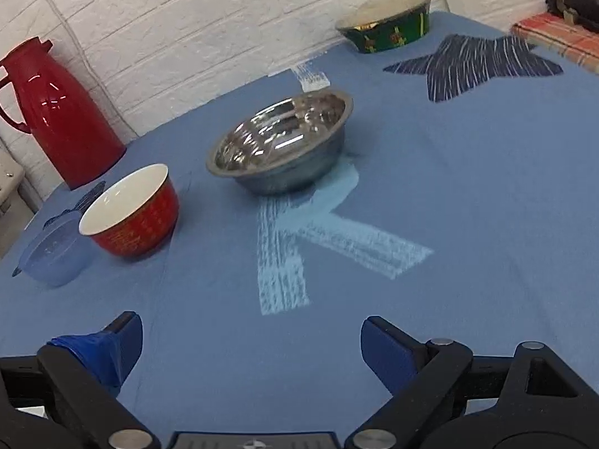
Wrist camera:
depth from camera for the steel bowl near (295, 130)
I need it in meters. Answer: About 0.40m
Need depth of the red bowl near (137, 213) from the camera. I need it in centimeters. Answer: About 36cm
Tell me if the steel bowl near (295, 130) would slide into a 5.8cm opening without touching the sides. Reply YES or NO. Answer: NO
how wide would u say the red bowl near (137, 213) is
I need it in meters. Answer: About 0.09m
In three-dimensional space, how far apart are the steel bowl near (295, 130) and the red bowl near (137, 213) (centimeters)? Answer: About 17cm
